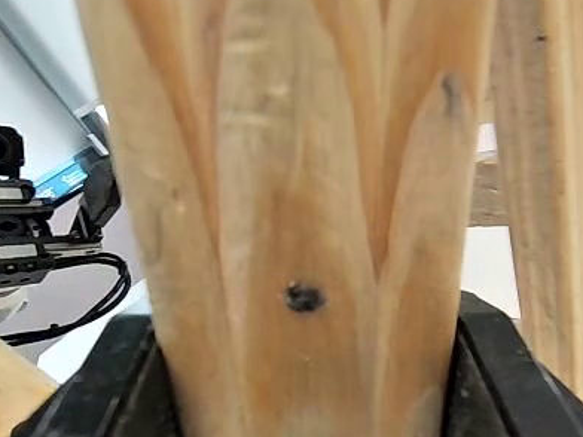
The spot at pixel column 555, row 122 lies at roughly 12.4 cm from the camera.
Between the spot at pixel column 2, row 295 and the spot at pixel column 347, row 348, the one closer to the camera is the spot at pixel column 347, row 348.
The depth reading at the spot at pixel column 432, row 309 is 6.3 cm.
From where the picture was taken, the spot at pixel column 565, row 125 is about 12.4 cm away.
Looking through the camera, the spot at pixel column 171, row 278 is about 6.3 cm away.
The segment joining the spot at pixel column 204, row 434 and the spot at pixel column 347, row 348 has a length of 2.8 cm.
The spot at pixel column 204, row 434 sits 6.8 cm from the camera.
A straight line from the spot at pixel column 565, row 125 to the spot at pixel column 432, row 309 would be 9.0 cm long.
